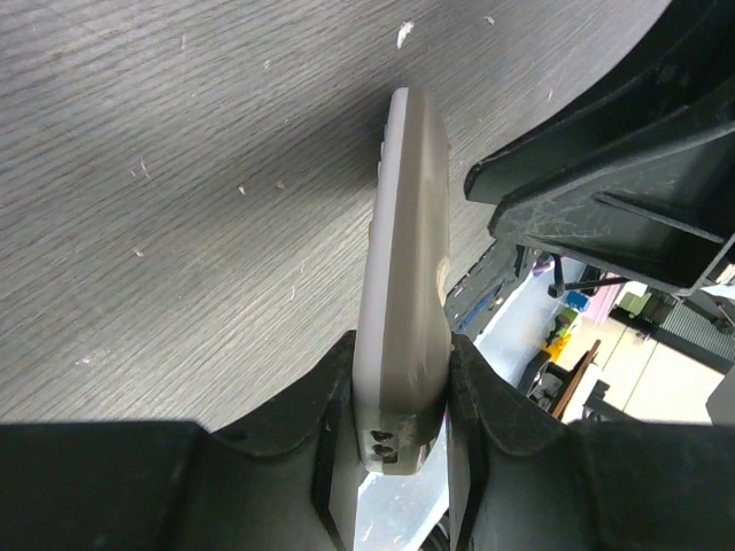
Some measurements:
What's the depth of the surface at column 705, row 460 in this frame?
About 31 millimetres
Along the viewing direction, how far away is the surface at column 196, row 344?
About 167 millimetres
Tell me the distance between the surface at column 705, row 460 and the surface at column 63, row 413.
About 152 millimetres
